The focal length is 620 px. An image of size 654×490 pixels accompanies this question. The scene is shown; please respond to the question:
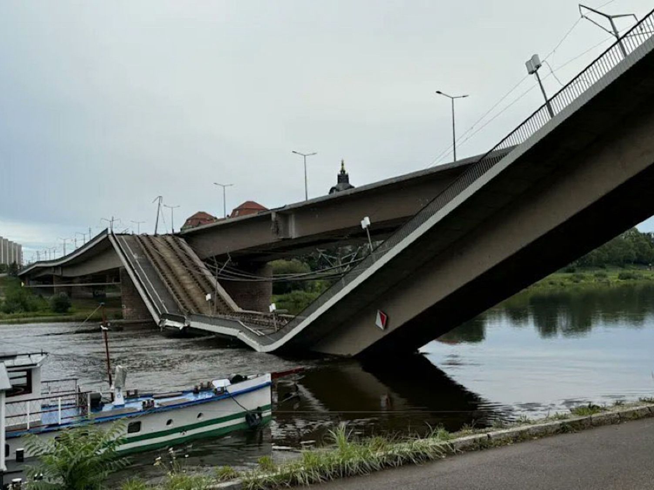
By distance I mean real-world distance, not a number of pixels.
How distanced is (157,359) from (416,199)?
526 inches

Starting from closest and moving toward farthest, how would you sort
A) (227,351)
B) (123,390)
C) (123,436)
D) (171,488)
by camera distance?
1. (171,488)
2. (123,436)
3. (123,390)
4. (227,351)

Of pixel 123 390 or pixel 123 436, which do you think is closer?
pixel 123 436

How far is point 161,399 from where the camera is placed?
1549 cm

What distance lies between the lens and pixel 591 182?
53.8ft

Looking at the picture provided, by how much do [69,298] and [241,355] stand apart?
1886 inches

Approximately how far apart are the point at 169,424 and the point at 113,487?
3.41 meters

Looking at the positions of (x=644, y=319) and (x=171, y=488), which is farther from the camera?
(x=644, y=319)

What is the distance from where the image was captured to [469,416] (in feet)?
49.4

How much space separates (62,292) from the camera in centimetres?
7327

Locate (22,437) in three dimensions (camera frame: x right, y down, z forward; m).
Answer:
(-5.13, 3.26, 10.76)

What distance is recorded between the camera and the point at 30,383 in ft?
44.5

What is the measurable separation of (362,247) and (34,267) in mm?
41579

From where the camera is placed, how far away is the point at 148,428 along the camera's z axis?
1424 cm

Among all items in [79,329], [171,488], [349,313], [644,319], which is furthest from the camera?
[79,329]

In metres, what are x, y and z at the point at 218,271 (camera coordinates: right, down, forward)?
(-7.23, 1.75, 41.70)

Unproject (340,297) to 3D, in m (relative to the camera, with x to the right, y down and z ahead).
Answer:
(0.52, 1.95, 22.83)

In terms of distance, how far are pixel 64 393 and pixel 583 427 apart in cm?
1092

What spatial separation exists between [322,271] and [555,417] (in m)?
22.5

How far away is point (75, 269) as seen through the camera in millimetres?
61352

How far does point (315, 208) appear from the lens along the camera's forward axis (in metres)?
33.3

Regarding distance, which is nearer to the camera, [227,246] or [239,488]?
[239,488]

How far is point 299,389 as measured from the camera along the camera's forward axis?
64.9ft
